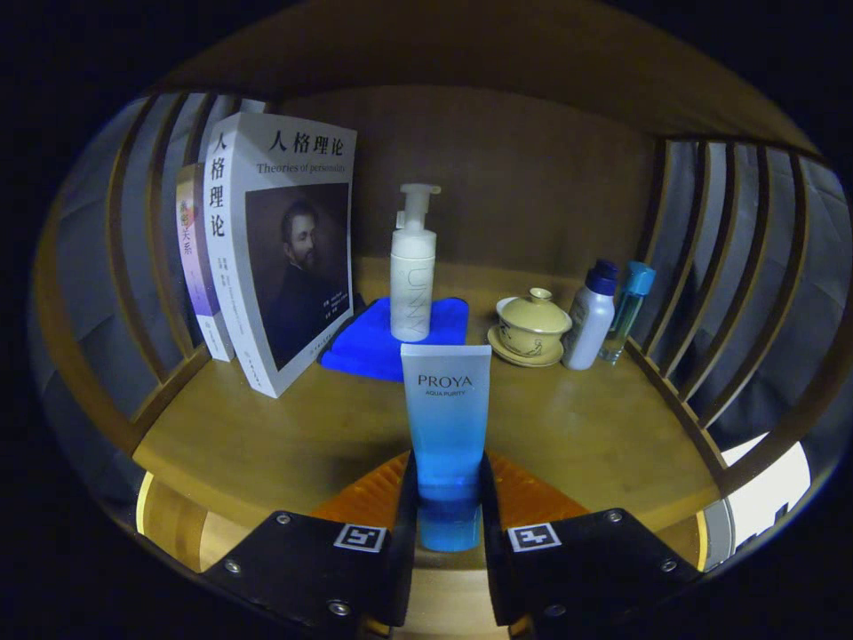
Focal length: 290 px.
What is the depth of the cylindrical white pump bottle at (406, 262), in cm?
26.4
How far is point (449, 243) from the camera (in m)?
0.349
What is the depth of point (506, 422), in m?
0.231
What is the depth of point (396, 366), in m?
0.263
